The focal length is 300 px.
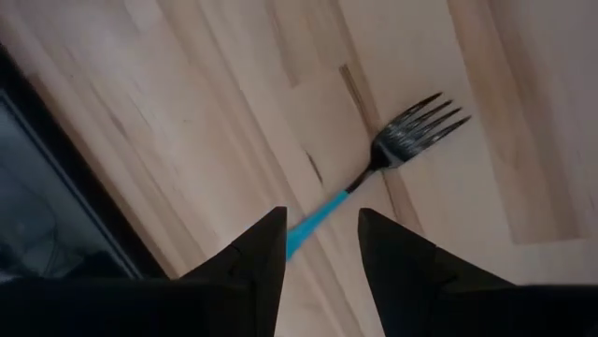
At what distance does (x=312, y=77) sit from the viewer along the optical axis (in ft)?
0.52

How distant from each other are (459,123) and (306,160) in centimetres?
8.4

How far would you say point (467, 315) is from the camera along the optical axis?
5.0 centimetres

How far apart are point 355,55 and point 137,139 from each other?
0.560ft

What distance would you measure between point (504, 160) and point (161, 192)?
0.23m

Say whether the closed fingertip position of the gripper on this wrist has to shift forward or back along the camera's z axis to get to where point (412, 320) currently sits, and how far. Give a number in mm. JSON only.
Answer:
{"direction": "back", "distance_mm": 41}

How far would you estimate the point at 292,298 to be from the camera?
24.5 centimetres

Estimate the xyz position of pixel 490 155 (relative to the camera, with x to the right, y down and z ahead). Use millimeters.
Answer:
(92, -8, 147)

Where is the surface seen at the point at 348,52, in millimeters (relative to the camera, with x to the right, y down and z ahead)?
(23, -58, 148)

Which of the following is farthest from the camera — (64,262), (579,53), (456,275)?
(64,262)

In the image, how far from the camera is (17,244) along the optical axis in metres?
0.29

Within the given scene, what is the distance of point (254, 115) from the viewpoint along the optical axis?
0.596ft

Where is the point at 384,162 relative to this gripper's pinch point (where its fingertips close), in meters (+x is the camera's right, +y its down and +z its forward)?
(0.035, -0.024, 0.056)

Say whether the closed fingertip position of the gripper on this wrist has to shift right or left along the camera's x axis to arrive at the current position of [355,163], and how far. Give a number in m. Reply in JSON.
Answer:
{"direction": "right", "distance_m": 0.021}

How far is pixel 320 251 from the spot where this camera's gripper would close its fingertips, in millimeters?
109

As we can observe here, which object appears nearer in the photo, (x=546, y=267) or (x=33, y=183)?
(x=546, y=267)

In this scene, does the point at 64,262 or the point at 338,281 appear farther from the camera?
the point at 64,262

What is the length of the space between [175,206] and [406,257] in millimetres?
216

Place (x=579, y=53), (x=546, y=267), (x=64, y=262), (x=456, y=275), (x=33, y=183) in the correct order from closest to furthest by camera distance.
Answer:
(x=456, y=275) → (x=579, y=53) → (x=546, y=267) → (x=33, y=183) → (x=64, y=262)

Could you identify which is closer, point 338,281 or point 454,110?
point 454,110

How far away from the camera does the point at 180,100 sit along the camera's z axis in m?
0.20

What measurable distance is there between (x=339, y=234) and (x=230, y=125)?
3.92 inches

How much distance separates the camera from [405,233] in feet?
0.27

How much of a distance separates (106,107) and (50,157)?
77 millimetres

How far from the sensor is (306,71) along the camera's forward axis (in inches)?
6.27

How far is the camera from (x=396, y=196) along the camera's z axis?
173 millimetres

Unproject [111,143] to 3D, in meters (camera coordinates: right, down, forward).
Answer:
(-0.149, -0.022, 0.237)
